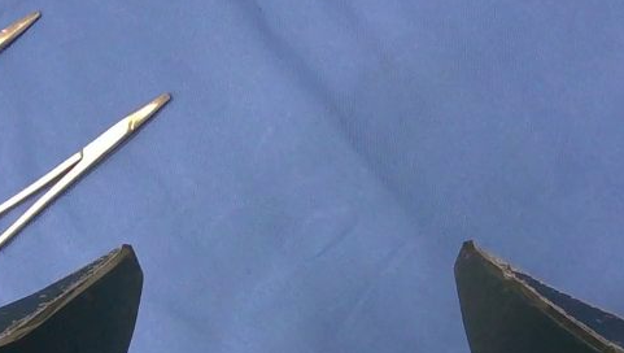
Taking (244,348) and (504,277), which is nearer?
(504,277)

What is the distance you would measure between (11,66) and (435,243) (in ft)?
0.642

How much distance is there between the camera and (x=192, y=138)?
23.5 centimetres

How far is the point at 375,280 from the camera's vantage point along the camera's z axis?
0.223 metres

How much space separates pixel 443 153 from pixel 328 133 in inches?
1.87

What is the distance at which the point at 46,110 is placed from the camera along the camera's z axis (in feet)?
0.781

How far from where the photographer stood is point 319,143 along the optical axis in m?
0.233

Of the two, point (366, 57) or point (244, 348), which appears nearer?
point (244, 348)

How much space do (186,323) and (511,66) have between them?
6.72 inches

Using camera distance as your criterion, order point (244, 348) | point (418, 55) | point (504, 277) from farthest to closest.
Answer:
point (418, 55), point (244, 348), point (504, 277)

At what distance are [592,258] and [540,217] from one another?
26 millimetres

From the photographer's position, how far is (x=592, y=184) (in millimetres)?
228

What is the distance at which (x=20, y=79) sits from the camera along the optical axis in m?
0.241

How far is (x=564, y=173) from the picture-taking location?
229 mm

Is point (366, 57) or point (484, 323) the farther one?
point (366, 57)

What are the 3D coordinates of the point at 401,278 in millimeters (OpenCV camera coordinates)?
(35, 41, 222)

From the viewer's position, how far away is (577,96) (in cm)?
23.5

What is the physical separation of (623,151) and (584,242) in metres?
0.041

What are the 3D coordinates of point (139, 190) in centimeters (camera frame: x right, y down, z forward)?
(-7.2, 0.6, 23.1)

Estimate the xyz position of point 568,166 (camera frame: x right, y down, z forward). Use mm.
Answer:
(104, -4, 229)

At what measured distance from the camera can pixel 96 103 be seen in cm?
23.8

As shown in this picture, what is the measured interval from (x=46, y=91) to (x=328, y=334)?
0.517 ft

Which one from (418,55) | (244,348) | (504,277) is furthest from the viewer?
(418,55)
